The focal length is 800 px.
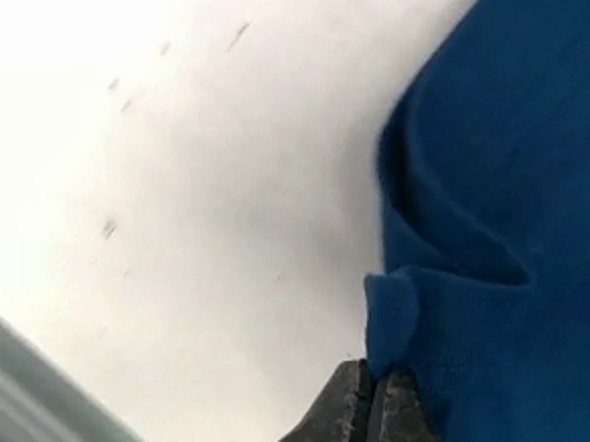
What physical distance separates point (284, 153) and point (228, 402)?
67mm

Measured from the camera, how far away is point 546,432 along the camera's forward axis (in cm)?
16.3

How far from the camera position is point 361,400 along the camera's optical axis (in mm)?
119

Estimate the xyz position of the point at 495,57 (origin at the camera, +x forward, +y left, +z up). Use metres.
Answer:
(0.153, -0.039, 0.032)

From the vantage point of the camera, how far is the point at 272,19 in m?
0.17

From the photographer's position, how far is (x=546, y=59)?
15.0 cm

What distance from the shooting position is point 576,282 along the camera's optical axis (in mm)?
158

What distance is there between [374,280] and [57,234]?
87 mm

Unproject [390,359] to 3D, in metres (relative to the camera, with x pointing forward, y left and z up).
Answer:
(0.154, -0.019, -0.027)

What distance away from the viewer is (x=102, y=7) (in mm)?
183

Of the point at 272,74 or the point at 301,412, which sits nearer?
the point at 272,74

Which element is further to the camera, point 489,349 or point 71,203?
point 71,203

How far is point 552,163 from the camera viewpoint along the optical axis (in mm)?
154

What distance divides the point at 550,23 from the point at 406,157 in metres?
0.04

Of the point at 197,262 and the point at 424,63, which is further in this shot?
the point at 197,262

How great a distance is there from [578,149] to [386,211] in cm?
4.1

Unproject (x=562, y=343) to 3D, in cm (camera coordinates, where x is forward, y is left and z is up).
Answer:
(16.0, -5.6, -2.6)

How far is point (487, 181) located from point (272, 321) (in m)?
0.06

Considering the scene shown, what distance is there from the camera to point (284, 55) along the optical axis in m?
0.17

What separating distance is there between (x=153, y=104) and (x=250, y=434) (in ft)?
0.28

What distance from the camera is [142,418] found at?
21.3 cm
